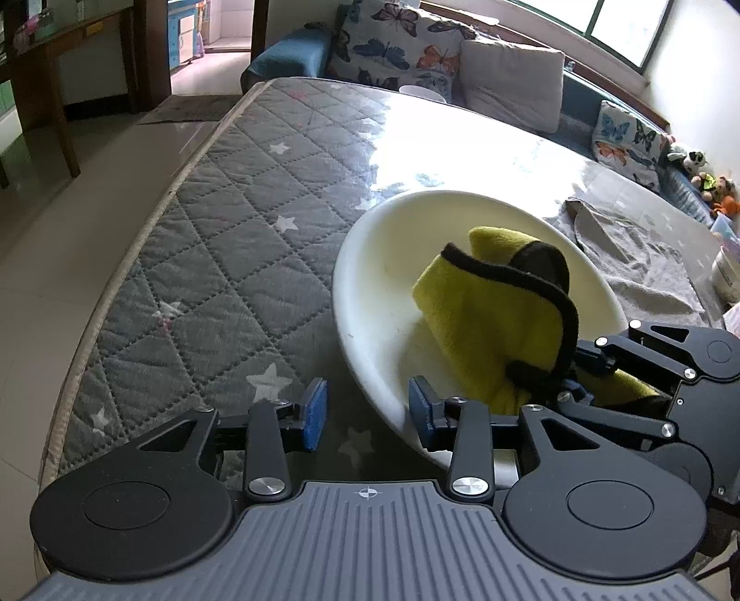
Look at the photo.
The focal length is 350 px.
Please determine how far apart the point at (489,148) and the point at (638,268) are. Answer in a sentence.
The estimated distance from the point at (638,268) to the point at (489,148) is 26.3 centimeters.
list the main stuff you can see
Two black grippers, a pale dish, a yellow cloth, a grey cloth, a quilted table cover, a blue sofa, cushions and soft toys.
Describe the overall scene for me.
It's a living space seen over a gripper, with a table under a grey quilted cover with stars in front. A second black gripper on the right is at a yellow cloth with dark edging in a pale round dish. Behind the table there's a blue sofa with cushions and soft toys, next to a window.
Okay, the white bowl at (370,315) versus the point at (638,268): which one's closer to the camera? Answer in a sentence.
Of the point at (638,268) and the white bowl at (370,315), the one nearer the lens is the white bowl.
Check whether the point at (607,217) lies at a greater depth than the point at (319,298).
yes
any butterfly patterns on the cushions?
Yes, on some of them.
